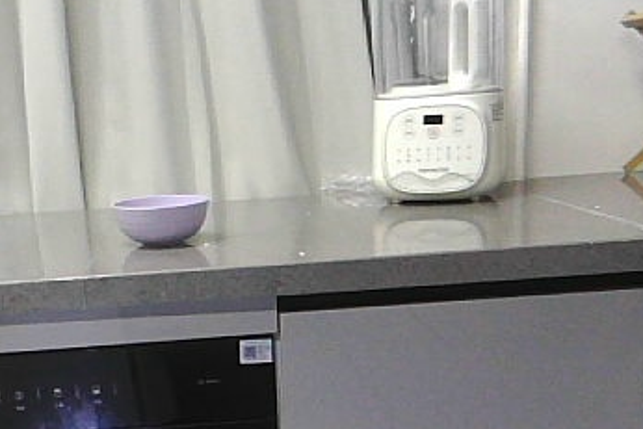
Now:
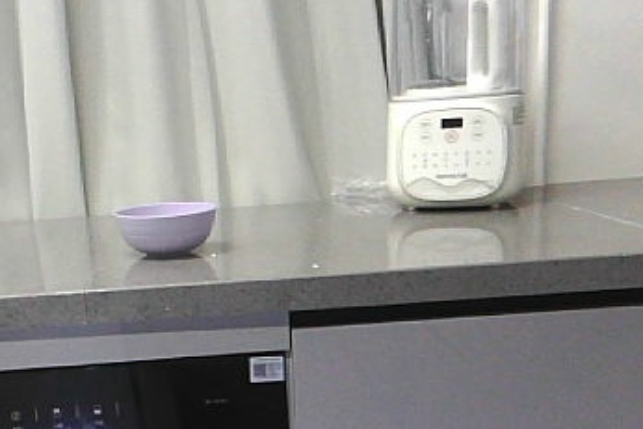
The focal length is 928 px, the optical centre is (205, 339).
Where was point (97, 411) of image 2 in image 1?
[96, 391]
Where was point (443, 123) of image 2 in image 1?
[425, 119]
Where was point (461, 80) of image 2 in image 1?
[443, 79]
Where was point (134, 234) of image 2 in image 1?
[131, 225]
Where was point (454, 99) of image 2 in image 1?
[436, 96]
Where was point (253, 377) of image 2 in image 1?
[243, 359]
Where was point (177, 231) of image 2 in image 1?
[171, 221]
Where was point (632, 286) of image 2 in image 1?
[600, 272]
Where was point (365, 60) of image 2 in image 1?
[352, 59]
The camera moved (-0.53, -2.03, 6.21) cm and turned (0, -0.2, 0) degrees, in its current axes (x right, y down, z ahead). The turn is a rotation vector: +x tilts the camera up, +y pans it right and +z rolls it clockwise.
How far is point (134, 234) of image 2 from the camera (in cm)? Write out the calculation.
In image 1: (131, 225)
Lens distortion: small
Corrected for the turn = (131, 225) rotated by (0, 0.2, 0) degrees = (134, 225)
Disparity in y = 225 - 234 = -9 px, too small to triangulate
Depth by eye ≈ 115.5 cm
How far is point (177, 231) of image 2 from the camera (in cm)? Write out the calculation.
In image 1: (171, 221)
Lens distortion: small
Corrected for the turn = (171, 221) rotated by (0, 0.2, 0) degrees = (174, 221)
Disparity in y = 221 - 231 = -10 px
Pixels from centre = 221 - 339 = -118 px
Depth = (focal length · move down - pixels from centre · move ahead) / disparity = (928 · (-2.03) - (-118) · 6.21) / (-10) = (-1883.84 - (-732.78)) / (-10) = -1151.06 / (-10) = 115.1 cm
